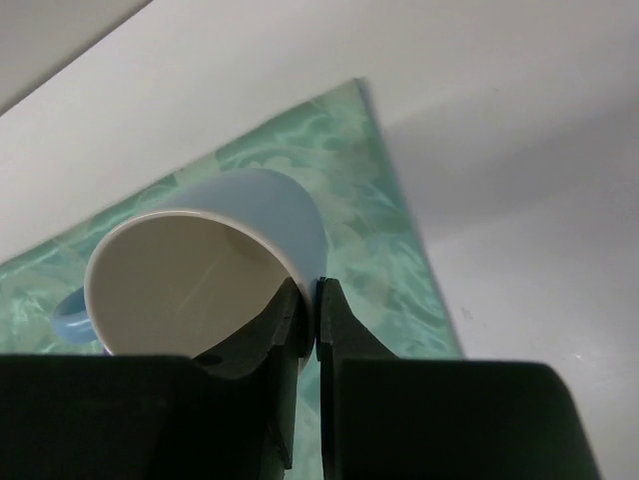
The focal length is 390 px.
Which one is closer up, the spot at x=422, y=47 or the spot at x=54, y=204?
spot at x=422, y=47
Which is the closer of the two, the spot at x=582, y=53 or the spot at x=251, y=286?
spot at x=251, y=286
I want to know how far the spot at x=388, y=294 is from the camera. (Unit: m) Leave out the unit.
0.317
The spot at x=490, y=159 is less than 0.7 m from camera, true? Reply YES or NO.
YES
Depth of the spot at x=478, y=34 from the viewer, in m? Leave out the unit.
0.277
